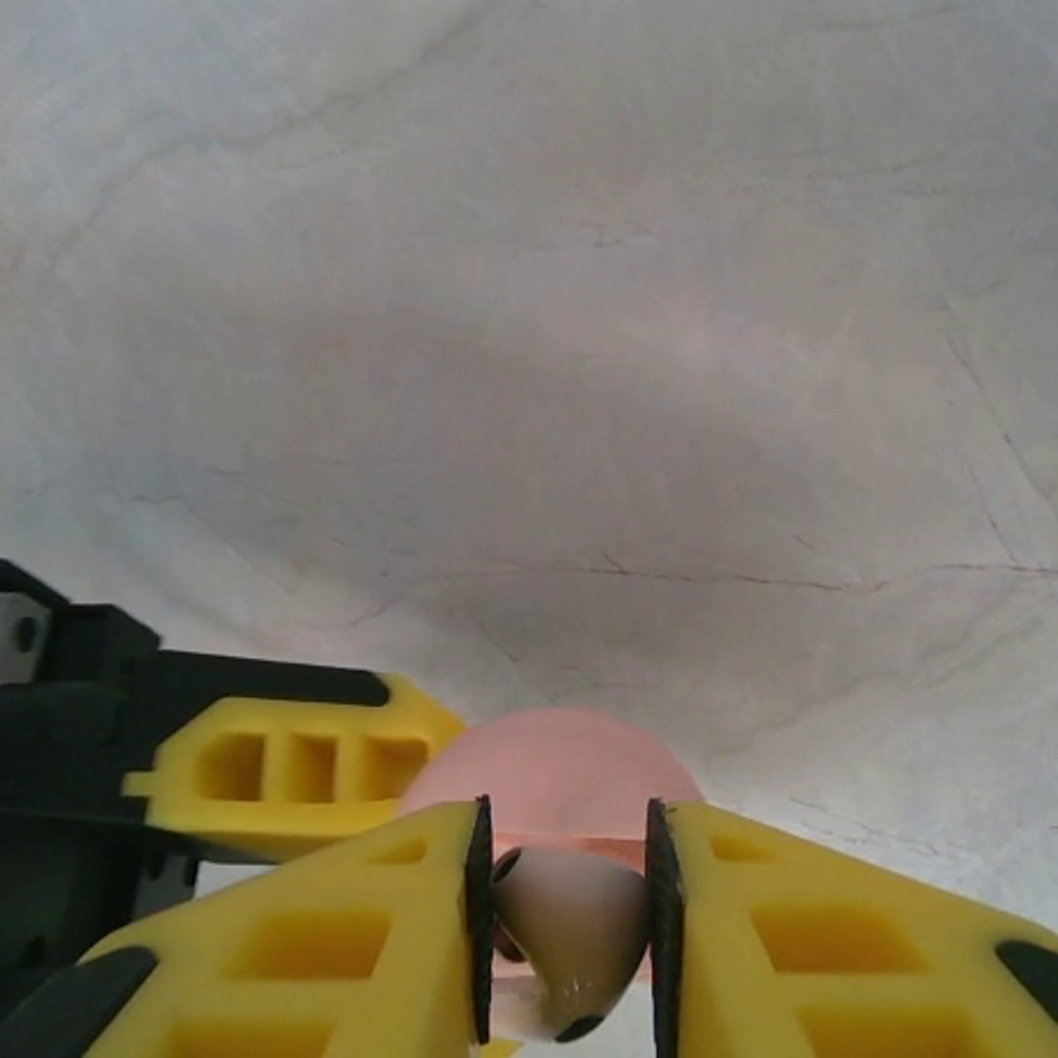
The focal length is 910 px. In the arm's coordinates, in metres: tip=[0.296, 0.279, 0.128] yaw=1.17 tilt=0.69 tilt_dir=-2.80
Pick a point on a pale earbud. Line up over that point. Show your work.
Pale earbud: pixel (570, 907)
Where the gripper would land: (570, 850)
Error right in the picture ≈ 0.001 m
Error up in the picture ≈ -0.005 m
Picture right, in the arm's axes = (cos(yaw), sin(yaw)) = (cos(1.17), sin(1.17)) = (0.390, 0.921)
Picture up, in the arm's axes = (-sin(yaw), cos(yaw)) = (-0.921, 0.390)
Move = error right · picture right + error up · picture up = 0.001 · (0.390, 0.921) + (-0.005) · (-0.921, 0.390) = (0.005, -0.001) m
Target = tip + move = (0.296, 0.279) + (0.005, -0.001) = (0.301, 0.278) m
Distance to move = √(0.005² + (-0.001)²) = 0.005 m
Lined up before moving (within 0.02 m)? 0.005 < 0.02, so yes
